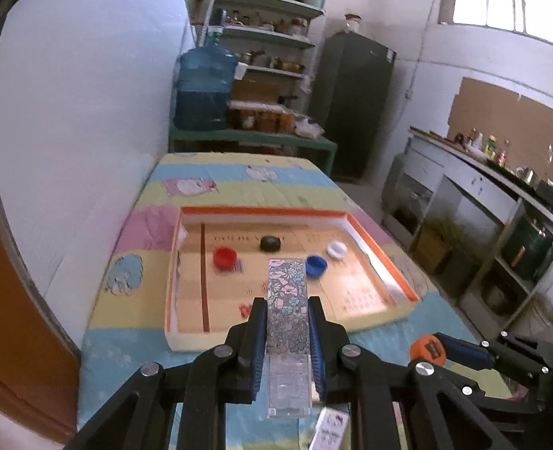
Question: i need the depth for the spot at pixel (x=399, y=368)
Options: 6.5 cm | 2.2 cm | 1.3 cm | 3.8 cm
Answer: 6.5 cm

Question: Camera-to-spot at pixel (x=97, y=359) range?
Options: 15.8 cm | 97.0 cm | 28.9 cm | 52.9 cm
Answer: 15.8 cm

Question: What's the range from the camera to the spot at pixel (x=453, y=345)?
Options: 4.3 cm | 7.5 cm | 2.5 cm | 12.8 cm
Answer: 12.8 cm

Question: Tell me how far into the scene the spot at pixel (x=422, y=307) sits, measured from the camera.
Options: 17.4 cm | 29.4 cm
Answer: 29.4 cm

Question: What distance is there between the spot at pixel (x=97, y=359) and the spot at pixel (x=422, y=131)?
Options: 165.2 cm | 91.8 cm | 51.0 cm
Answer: 165.2 cm

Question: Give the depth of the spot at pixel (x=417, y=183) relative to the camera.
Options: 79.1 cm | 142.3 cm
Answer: 142.3 cm

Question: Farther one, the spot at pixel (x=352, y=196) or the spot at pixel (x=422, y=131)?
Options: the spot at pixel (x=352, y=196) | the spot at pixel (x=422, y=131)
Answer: the spot at pixel (x=352, y=196)

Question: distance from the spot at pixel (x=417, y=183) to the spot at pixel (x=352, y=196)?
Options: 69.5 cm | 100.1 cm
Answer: 69.5 cm

